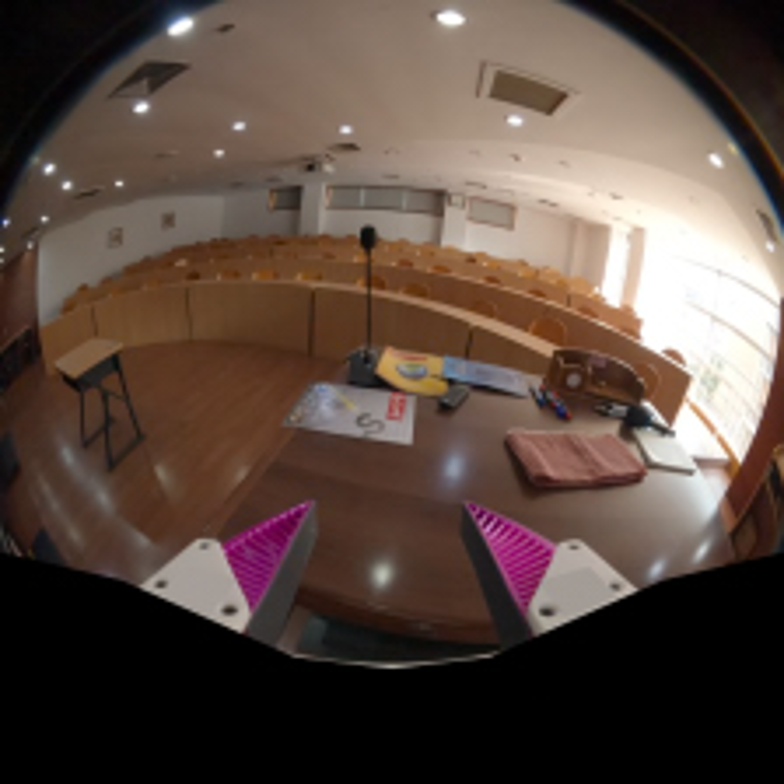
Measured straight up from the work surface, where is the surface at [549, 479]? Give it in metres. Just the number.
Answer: 0.016
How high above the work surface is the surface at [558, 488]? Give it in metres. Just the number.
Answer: 0.000
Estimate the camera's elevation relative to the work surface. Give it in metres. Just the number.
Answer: 0.397
